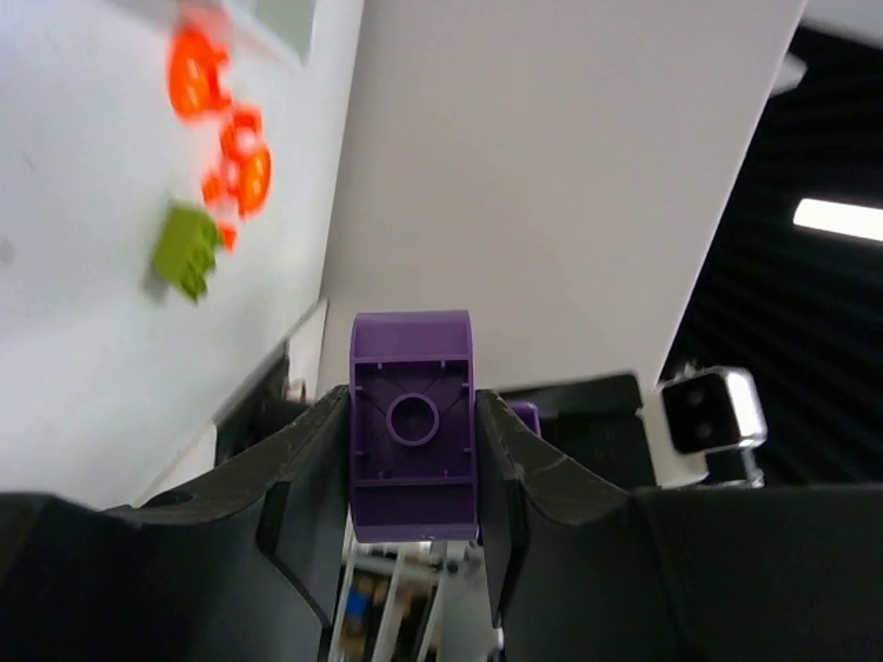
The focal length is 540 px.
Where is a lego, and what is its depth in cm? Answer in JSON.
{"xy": [191, 237], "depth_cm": 29.8}
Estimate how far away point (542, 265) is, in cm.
79.4
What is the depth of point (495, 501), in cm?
9.7
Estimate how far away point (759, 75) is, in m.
0.705
